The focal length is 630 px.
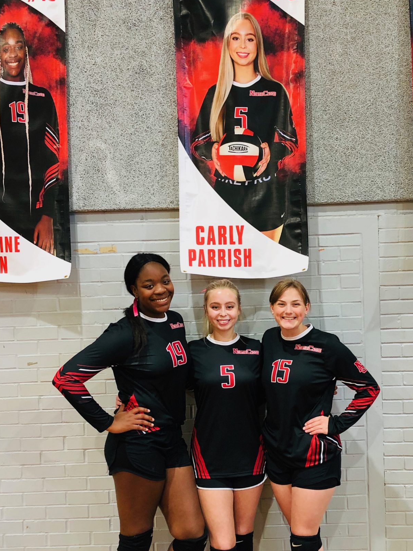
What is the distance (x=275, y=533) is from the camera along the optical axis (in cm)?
324

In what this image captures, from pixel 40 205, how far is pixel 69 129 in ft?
1.40

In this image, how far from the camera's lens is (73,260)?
3375mm

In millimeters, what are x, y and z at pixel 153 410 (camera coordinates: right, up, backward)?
(-248, -631, -2907)

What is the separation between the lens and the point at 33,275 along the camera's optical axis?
3.34 m

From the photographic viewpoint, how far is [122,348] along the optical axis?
113 inches

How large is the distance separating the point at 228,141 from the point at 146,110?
18.1 inches

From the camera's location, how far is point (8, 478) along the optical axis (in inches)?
132

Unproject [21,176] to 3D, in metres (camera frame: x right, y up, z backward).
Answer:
(-0.96, 0.51, -3.38)

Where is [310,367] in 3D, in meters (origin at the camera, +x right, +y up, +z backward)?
(0.49, -0.43, -2.88)

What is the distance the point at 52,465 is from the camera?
334cm

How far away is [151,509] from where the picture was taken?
2.89 metres

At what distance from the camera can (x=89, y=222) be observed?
11.1 feet

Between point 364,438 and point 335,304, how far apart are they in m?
0.74

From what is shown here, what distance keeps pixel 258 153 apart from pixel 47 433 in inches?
73.2

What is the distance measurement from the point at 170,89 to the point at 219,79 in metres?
0.26

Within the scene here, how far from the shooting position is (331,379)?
2.92m

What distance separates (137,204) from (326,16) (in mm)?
1371
